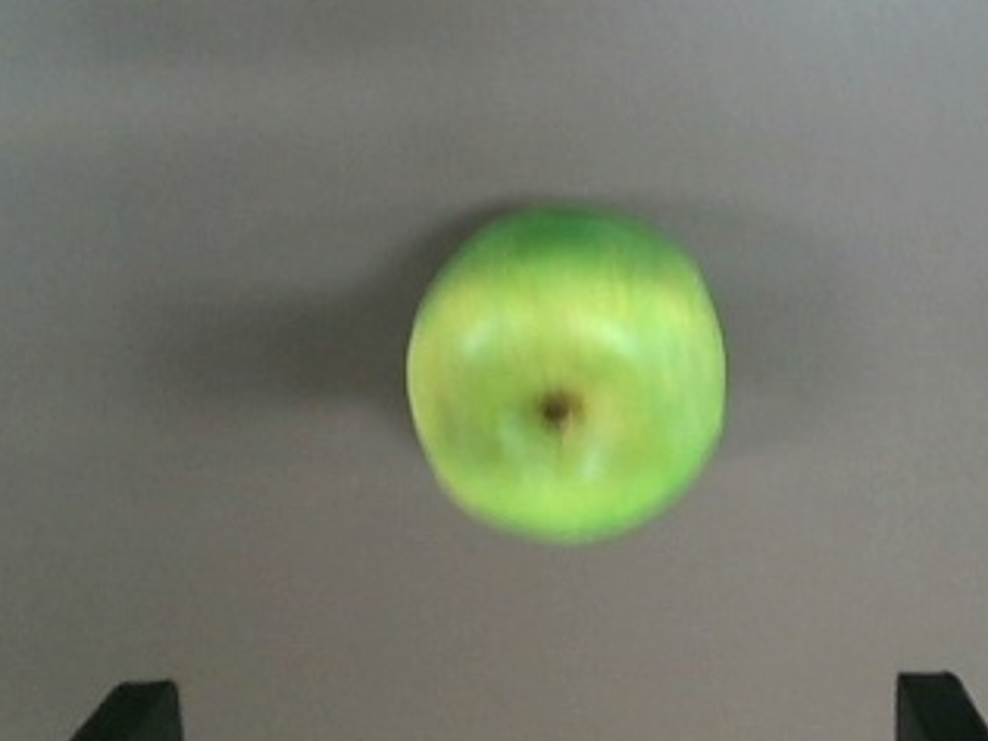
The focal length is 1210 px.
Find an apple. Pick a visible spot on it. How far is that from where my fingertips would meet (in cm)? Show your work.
Where the fingertips would meet: pixel (540, 698), depth ≈ 16.4 cm
Apple: pixel (567, 339), depth ≈ 28.0 cm
Forward = object depth - fingertip depth = 28.0 - 16.4 = 11.6 cm
Right of the fingertips ≈ -0.1 cm
Down from the fingertips ≈ -4.1 cm
Distance = sqrt(forward^2 + right^2 + down^2) = sqrt(11.6^2 + (-0.1)^2 + (-4.1)^2) = 12.3 cm
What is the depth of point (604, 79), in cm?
32.3
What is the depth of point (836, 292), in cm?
34.1
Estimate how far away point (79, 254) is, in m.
0.334
